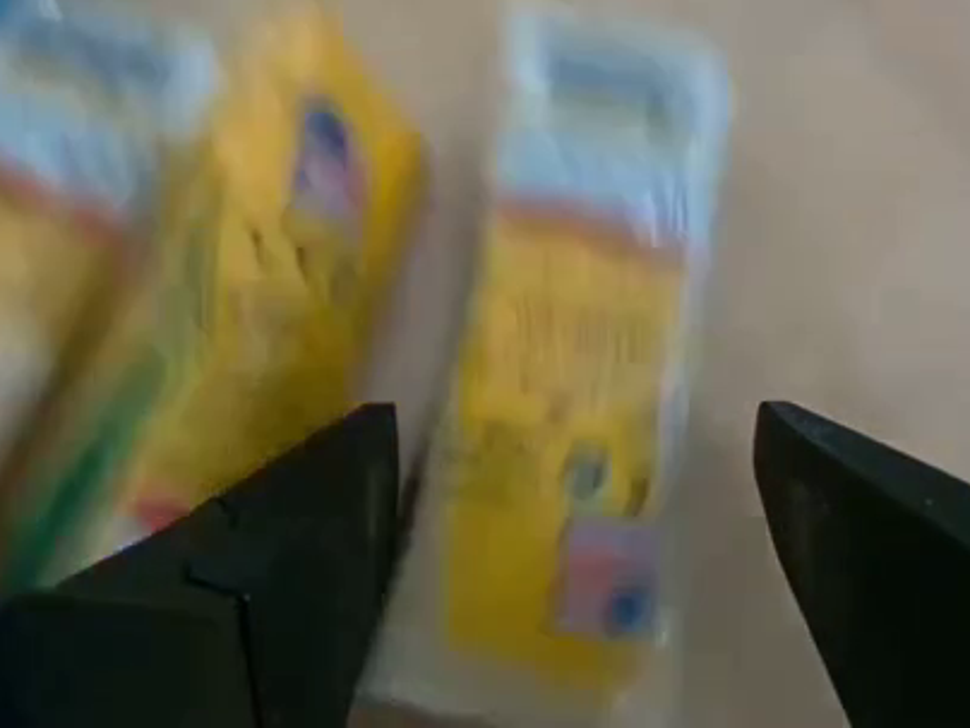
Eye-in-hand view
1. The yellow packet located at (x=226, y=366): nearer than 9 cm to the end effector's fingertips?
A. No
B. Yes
B
